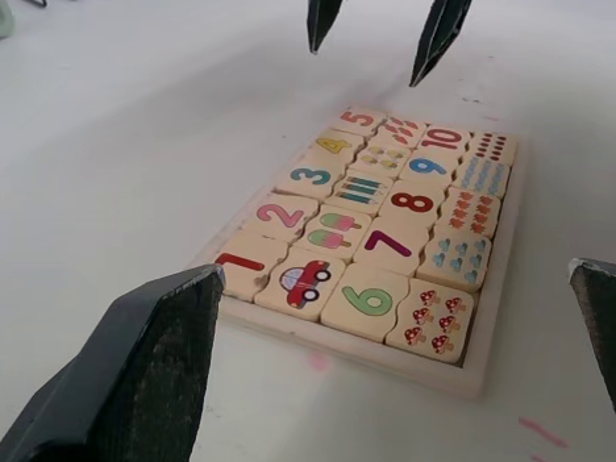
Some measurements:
more distant: the spot at pixel (295, 306) or the number tiles near (317, 175): the number tiles near (317, 175)
the spot at pixel (496, 223) z-depth: 9.7 inches
the spot at pixel (252, 441) distance from viewpoint: 6.5 inches
the spot at pixel (306, 202) vs the spot at pixel (344, 107) nearer: the spot at pixel (306, 202)
the spot at pixel (217, 130)/the spot at pixel (78, 220) closer to camera: the spot at pixel (78, 220)
estimated 3D distance, the number tiles near (317, 175) to the spot at pixel (306, 202): 1.0 inches
